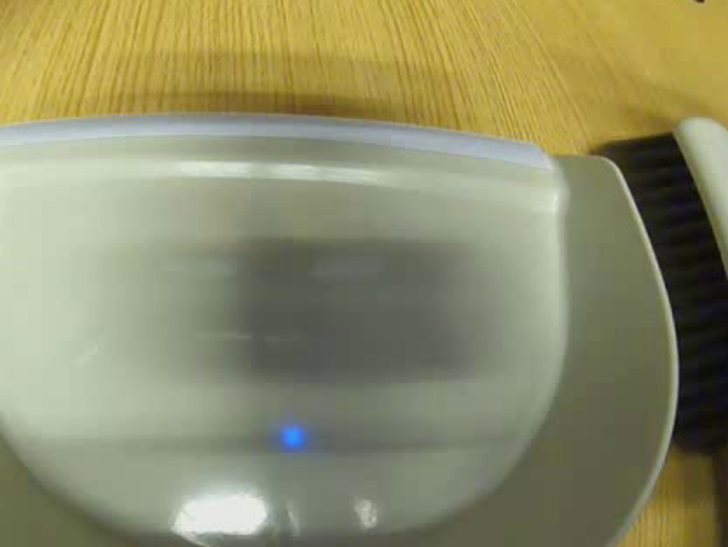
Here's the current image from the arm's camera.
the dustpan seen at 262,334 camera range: 14.3 centimeters
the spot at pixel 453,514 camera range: 13.5 centimeters
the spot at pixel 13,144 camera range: 13.8 centimeters
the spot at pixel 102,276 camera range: 13.9 centimeters
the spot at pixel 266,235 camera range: 15.1 centimeters
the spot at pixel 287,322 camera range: 14.6 centimeters
